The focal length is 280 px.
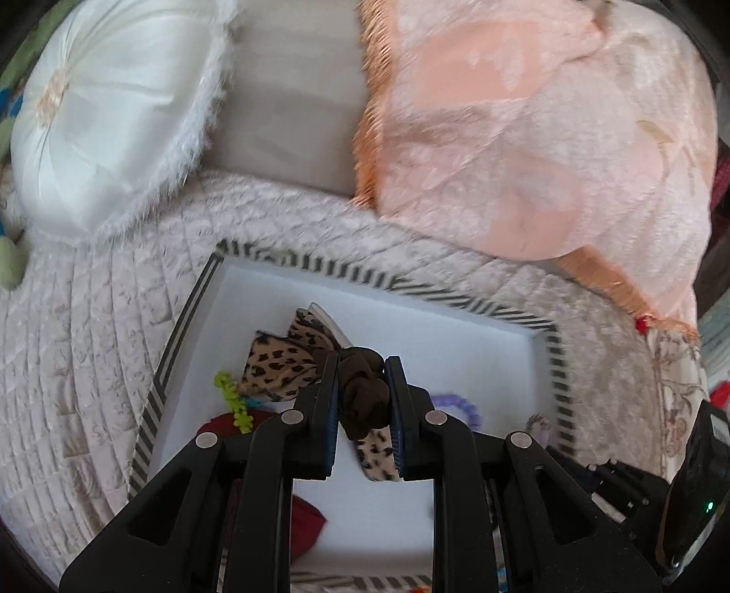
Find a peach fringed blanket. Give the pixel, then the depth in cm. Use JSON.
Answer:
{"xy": [525, 137], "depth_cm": 23.0}

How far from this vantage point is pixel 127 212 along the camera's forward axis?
19.7 cm

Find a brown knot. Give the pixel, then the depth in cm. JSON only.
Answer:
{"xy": [364, 392], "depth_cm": 9.6}

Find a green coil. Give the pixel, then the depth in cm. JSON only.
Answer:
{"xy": [235, 397], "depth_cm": 16.7}

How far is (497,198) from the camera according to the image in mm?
284

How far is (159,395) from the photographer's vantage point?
142mm

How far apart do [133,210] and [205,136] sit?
103 mm

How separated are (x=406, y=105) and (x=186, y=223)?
254 mm

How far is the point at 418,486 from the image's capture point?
17.0 centimetres

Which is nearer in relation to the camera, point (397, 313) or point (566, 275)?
point (397, 313)

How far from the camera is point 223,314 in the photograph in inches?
8.22

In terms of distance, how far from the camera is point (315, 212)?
31.4 cm

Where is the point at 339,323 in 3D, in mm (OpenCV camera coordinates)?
(-18, 20, 228)

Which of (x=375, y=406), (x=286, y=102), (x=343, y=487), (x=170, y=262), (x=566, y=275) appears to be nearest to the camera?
(x=375, y=406)

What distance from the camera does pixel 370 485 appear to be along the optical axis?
0.17 meters

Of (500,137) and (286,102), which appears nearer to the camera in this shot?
(500,137)

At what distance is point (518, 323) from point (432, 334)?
0.10 metres

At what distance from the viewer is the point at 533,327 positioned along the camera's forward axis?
0.829 ft

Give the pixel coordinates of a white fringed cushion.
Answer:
(105,119)

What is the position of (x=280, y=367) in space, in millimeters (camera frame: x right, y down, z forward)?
(-55, 47, 183)

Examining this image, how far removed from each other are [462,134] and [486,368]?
0.23 metres
